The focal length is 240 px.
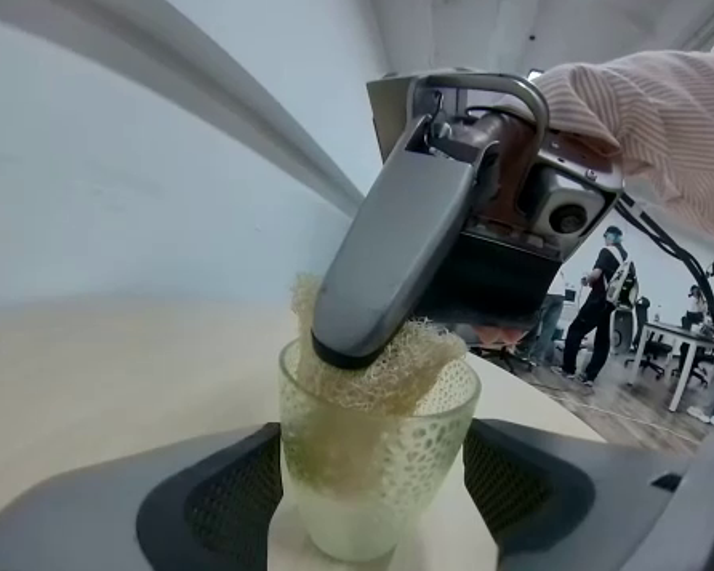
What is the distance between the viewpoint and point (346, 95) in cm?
135.2

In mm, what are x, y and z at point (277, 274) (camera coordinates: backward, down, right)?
(-1287, -63, -428)

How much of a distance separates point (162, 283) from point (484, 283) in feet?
2.814

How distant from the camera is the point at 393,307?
0.238ft

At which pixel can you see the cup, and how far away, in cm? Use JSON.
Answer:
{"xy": [369, 461], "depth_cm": 4.9}

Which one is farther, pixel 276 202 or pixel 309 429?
pixel 276 202

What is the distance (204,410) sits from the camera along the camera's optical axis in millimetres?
178

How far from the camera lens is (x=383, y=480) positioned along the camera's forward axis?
0.164 ft

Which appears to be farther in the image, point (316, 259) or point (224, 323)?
point (316, 259)

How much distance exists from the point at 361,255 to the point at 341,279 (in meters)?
0.010

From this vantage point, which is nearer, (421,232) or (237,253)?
(421,232)

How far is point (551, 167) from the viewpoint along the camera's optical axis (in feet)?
0.314

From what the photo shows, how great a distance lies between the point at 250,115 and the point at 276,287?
824 mm

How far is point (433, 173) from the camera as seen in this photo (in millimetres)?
83

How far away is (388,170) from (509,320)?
3.62 inches

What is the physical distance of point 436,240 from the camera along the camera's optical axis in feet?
0.251

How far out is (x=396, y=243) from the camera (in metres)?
0.077

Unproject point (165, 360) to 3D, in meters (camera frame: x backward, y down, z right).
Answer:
(-0.250, 0.087, -0.237)
